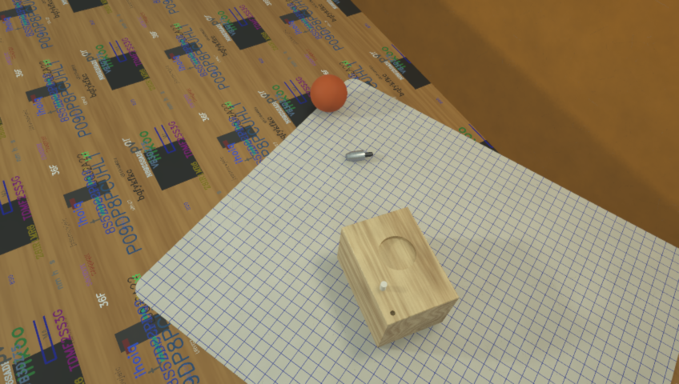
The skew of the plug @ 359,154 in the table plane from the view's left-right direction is 12 deg.
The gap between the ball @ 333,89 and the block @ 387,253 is 179 mm.
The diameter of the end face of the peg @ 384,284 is 6 mm.
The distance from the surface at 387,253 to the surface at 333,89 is 229 mm.
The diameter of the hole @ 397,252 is 35 mm.
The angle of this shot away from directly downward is 35 deg.
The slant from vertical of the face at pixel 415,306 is 90 deg.
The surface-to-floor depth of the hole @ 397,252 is 5 mm.
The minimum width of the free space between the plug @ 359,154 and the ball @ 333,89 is 62 mm.
